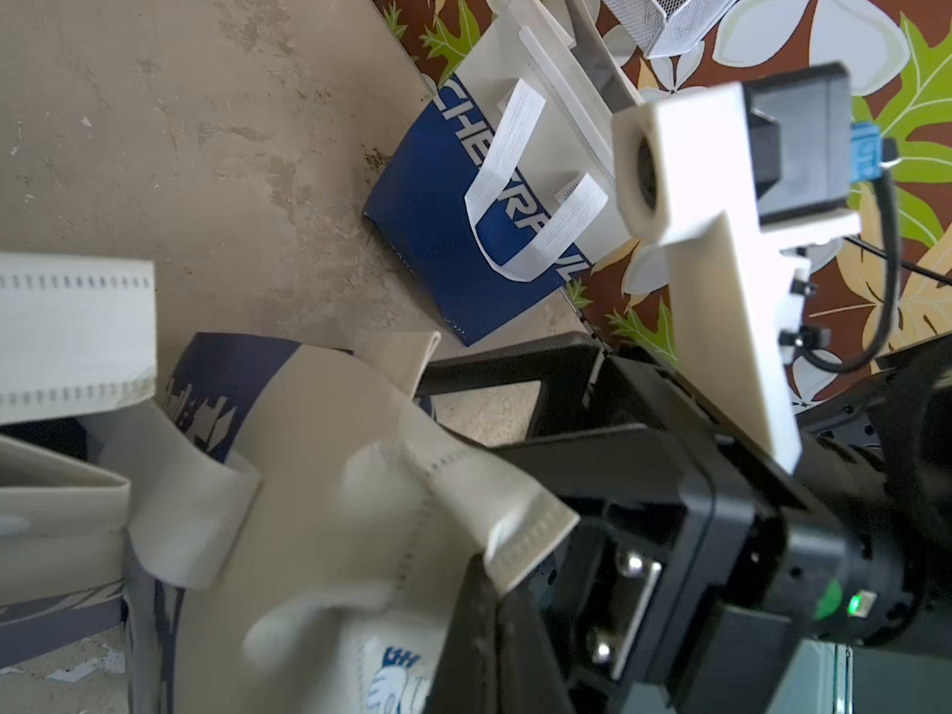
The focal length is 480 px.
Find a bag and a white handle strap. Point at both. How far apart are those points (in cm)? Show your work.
Bag: at (492, 206), depth ≈ 41.3 cm
White handle strap: at (582, 206), depth ≈ 36.5 cm
Gap in the image plane ≈ 7.0 cm
Depth gap = 41.3 − 36.5 = 4.8 cm
Straight-line distance = √(gap in the image plane² + depth gap²) = √(7.0² + 4.8²) = 8.5 cm
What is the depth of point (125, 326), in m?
0.105
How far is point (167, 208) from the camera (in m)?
0.397
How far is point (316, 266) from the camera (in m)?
0.460
